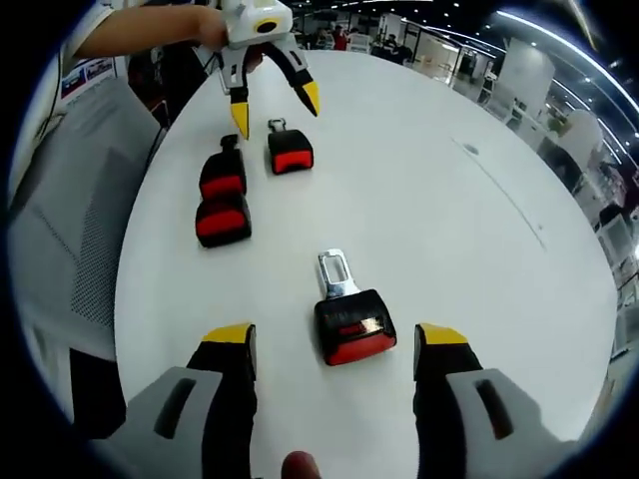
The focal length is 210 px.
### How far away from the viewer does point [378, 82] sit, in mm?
510 millimetres

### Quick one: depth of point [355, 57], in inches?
30.3 inches

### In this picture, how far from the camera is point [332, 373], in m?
0.136 metres

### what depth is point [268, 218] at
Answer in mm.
216 millimetres

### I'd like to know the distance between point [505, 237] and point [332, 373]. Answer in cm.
31.0 centimetres

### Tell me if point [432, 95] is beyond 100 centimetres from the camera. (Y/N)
N

